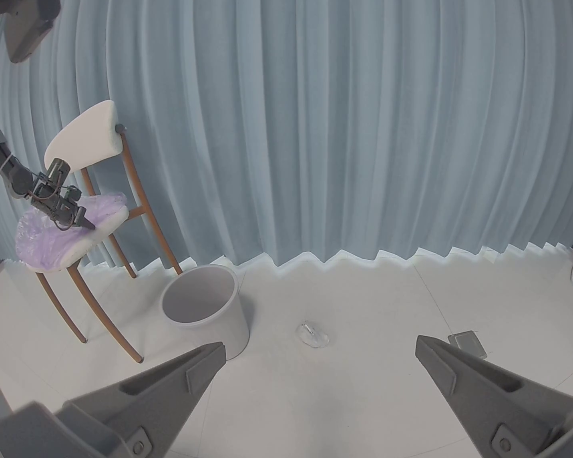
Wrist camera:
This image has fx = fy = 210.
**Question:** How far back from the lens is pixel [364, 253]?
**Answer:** 884 millimetres

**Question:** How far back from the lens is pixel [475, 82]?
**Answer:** 443 millimetres

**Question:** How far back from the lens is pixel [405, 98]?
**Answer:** 548 millimetres

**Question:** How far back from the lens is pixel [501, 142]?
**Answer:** 506 millimetres

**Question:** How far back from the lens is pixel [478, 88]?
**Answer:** 448 millimetres

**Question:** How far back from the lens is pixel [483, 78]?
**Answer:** 423 millimetres

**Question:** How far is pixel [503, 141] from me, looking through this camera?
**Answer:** 501 millimetres

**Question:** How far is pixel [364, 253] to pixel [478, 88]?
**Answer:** 810 millimetres

